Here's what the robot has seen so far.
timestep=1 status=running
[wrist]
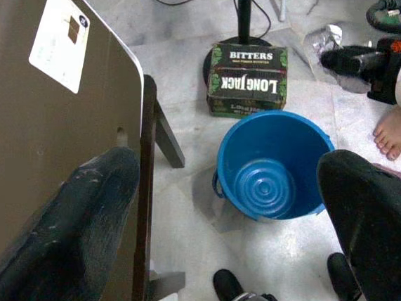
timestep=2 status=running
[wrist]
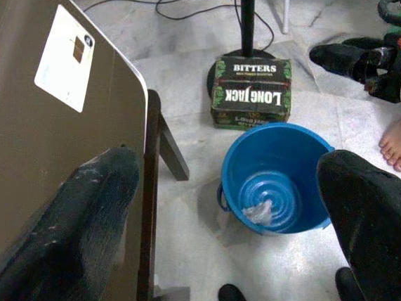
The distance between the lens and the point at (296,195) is 82.4 centimetres.
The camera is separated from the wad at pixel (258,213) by 80.5 centimetres.
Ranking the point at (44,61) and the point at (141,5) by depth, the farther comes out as the point at (141,5).
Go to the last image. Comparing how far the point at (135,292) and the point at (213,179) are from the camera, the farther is the point at (213,179).
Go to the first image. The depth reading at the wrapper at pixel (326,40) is 31.4 centimetres.
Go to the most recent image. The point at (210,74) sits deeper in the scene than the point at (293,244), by 22.3 centimetres.
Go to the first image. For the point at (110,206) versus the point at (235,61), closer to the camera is the point at (110,206).
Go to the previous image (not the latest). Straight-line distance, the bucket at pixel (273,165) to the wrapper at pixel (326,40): 57.4 centimetres.
